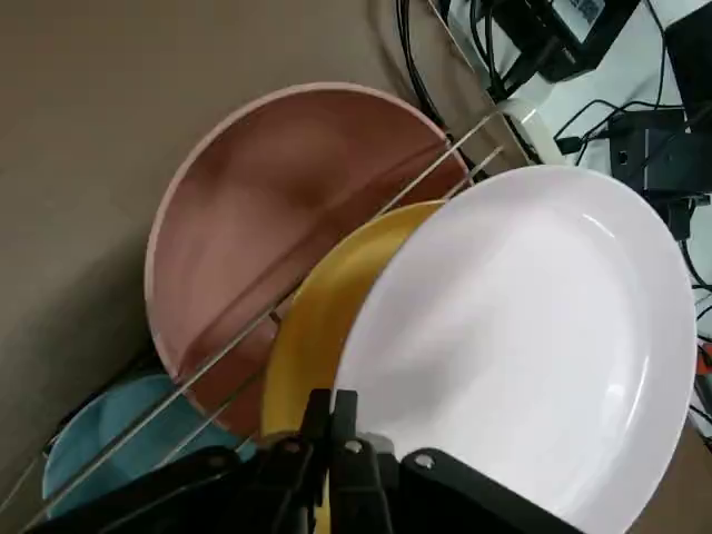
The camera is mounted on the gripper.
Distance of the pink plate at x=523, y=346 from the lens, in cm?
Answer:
Close to 19.3 cm.
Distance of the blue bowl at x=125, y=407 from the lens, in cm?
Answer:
Close to 26.8 cm.
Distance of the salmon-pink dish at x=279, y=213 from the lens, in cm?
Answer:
Close to 31.9 cm.
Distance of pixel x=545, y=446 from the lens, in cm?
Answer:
Close to 20.3 cm.
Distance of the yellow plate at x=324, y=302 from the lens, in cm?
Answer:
Close to 18.9 cm.
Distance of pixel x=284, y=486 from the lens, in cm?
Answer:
Close to 9.0 cm.
